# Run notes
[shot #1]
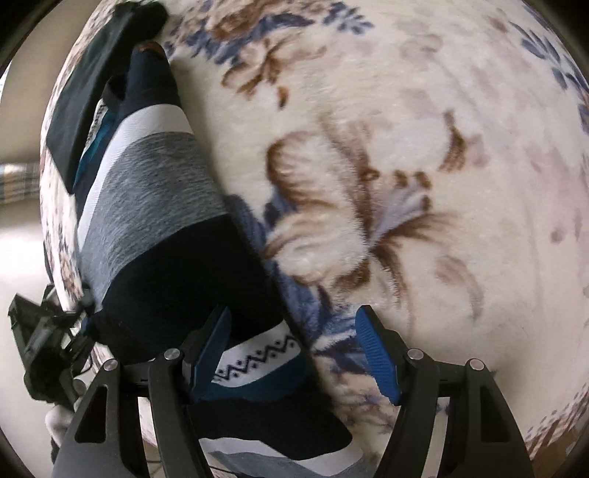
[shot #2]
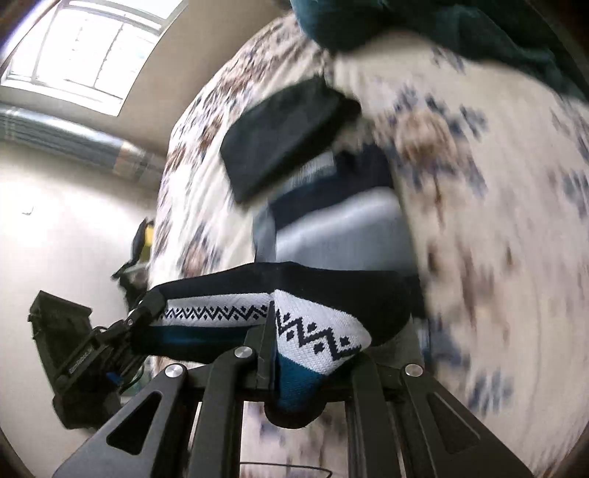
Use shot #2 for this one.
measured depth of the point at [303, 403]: 2.7in.
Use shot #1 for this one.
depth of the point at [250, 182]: 6.0in.
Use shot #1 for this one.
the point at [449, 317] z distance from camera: 4.4in.
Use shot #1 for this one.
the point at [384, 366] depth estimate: 3.0in.
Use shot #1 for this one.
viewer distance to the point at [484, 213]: 3.8in.
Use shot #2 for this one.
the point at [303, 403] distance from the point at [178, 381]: 1.8in.
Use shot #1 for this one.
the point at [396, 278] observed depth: 4.9in.
